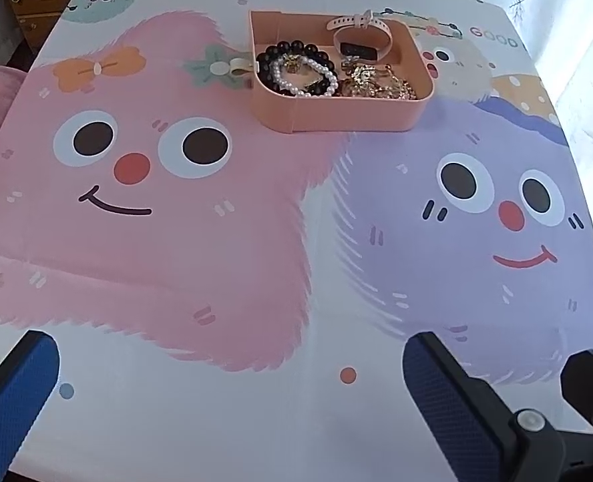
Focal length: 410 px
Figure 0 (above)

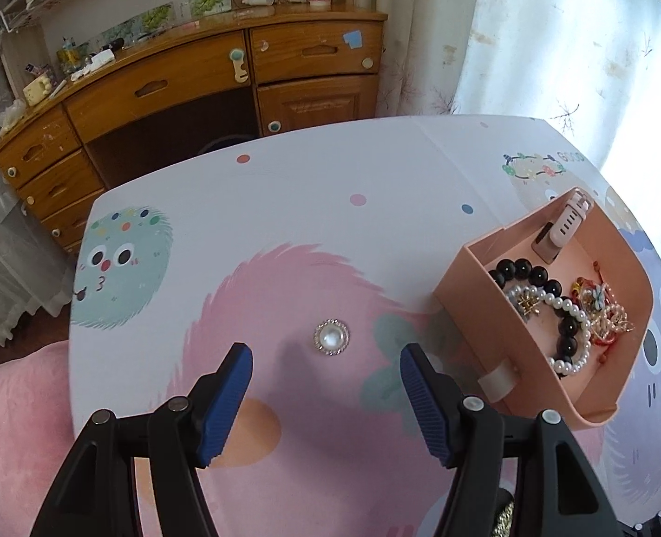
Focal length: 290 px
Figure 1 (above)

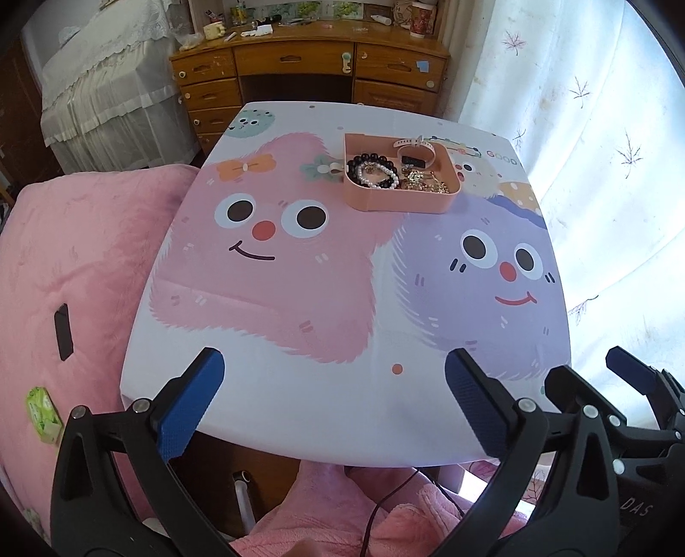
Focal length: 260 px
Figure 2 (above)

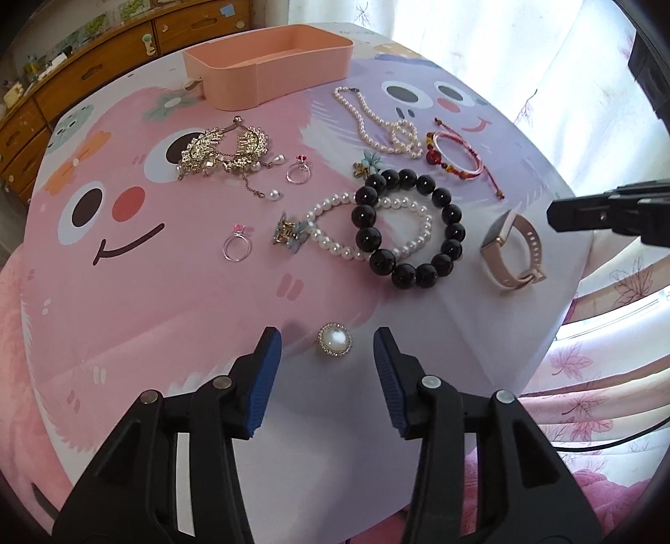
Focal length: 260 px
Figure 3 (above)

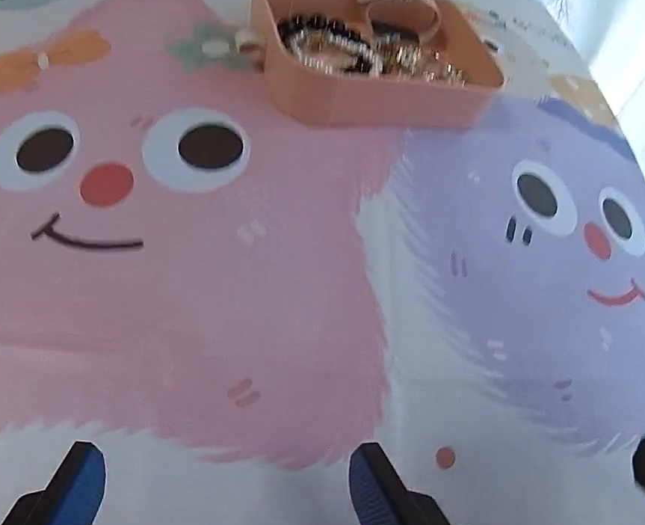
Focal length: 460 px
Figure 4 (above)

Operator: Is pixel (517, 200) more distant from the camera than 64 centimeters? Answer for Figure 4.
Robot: no
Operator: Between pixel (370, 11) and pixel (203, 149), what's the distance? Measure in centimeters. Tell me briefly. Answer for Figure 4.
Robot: 21.1 centimeters
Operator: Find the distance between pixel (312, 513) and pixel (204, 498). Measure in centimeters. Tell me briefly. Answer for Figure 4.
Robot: roughly 5.5 centimeters
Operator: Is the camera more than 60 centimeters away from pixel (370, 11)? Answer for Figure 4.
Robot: no
